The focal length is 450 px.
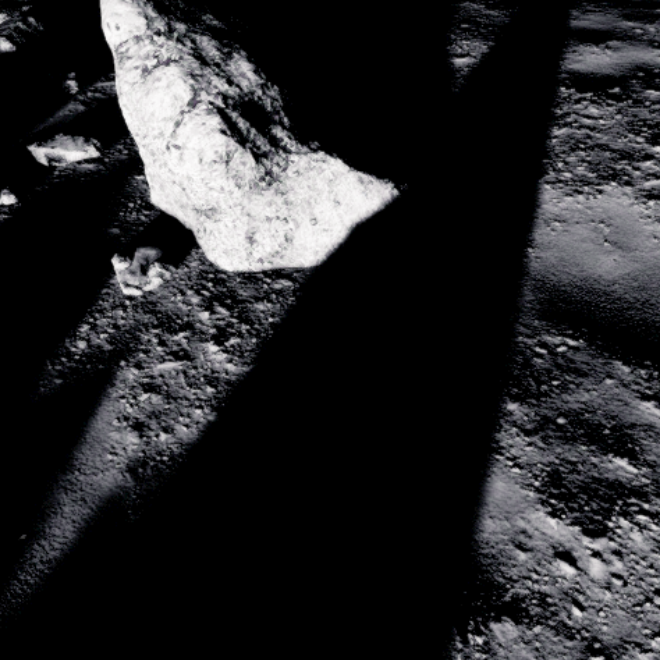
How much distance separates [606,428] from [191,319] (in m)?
2.91

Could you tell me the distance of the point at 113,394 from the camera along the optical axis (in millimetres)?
3153

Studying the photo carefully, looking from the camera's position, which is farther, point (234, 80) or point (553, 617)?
point (234, 80)

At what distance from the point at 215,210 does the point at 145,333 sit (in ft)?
3.48

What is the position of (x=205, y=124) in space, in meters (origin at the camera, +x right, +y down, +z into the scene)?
(-0.84, -1.39, 2.92)

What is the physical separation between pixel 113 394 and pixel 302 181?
2.06 meters

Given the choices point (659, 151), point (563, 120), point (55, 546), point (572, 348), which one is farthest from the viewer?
point (563, 120)

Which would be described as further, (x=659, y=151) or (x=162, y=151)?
(x=659, y=151)

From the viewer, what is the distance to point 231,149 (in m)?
3.05

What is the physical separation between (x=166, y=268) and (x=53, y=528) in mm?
1894

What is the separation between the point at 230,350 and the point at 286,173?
140 cm

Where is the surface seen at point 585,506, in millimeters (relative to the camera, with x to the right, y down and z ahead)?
(1429, 969, 2526)

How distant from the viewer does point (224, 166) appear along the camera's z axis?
10.1 ft

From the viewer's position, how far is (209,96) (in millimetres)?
2948

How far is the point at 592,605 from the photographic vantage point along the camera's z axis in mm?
2314

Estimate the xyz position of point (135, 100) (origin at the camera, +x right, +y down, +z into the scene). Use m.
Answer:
(-1.33, -1.58, 2.99)

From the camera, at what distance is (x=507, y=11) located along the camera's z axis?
544 centimetres

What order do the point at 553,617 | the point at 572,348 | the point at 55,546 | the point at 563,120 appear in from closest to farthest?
the point at 553,617 < the point at 55,546 < the point at 572,348 < the point at 563,120

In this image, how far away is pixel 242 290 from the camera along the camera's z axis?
355 centimetres

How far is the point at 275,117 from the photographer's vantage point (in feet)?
10.8

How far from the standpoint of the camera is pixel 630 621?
226cm

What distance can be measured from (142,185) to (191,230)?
0.87m

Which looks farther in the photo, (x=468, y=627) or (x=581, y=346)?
(x=581, y=346)
